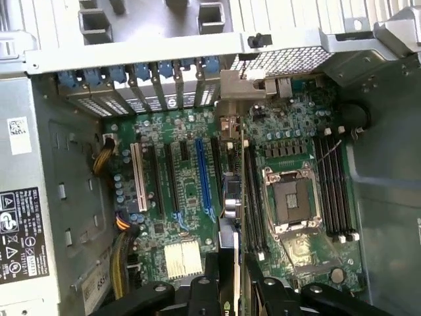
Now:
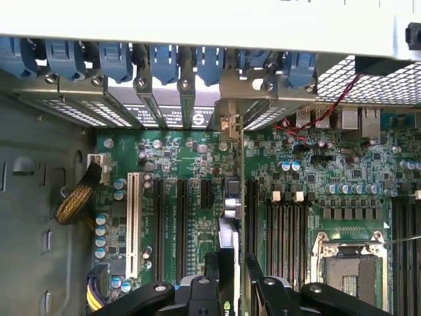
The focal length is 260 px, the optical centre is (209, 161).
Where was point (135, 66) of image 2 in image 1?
[127, 73]
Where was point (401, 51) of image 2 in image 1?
[246, 49]
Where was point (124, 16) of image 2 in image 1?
[122, 53]
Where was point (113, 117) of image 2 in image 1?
[117, 107]
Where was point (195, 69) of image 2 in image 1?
[158, 70]
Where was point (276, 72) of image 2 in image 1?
[202, 66]
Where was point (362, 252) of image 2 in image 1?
[297, 176]
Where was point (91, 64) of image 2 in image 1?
[104, 76]
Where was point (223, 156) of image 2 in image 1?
[192, 125]
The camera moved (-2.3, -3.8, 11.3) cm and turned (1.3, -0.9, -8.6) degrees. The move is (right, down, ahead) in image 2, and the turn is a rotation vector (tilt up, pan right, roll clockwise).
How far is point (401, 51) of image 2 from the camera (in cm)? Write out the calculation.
In image 1: (246, 49)
Lens distortion: small
With the camera's turn undone = (246, 49) rotated by (-1.3, 0.9, 8.6) degrees = (266, 63)
Shift in x = 266 - 401 = -135 px
Pixels from centre = 266 - 209 = 57 px
Depth = (focal length × move right - pixels from centre × move ahead) / shift = (260 × (-2.3) - 57 × 11.3) / (-135) = (-598 - 644.1) / (-135) = -1242.1 / (-135) = 9.2 cm
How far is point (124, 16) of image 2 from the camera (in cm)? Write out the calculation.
In image 1: (122, 53)
Lens distortion: small
With the camera's turn undone = (122, 53) rotated by (-1.3, 0.9, 8.6) degrees = (144, 49)
Shift in y = 49 - 16 = 33 px
Pixels from centre = 49 - 161 = -112 px
Depth = (focal length × move down - pixels from centre × move ahead) / shift = (260 × (-3.8) - (-112) × 11.3) / 33 = (-988 - (-1265.6)) / 33 = 277.6 / 33 = 8.4 cm
